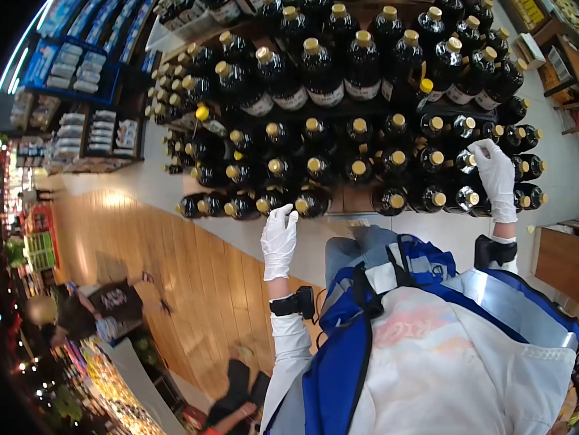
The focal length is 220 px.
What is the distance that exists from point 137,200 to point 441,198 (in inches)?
102.96

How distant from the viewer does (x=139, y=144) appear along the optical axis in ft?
6.287

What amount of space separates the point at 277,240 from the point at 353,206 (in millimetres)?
485

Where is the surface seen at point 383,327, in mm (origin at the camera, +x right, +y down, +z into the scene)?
(115, 141, 238)

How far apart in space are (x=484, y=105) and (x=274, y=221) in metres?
0.766

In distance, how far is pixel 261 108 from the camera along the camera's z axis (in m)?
0.611

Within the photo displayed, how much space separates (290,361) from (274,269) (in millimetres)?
189

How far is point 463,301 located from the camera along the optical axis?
235 mm

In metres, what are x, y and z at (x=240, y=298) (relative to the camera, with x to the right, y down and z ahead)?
(-0.432, 0.684, 1.780)

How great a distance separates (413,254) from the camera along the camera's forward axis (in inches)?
17.49

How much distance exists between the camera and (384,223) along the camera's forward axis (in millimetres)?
1383

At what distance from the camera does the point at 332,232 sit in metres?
1.452

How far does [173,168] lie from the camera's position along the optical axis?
0.834m

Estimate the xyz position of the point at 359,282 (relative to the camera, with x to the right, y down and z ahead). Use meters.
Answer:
(0.154, 0.146, 0.463)

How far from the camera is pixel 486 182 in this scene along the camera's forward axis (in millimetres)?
266

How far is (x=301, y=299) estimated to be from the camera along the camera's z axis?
0.441 meters
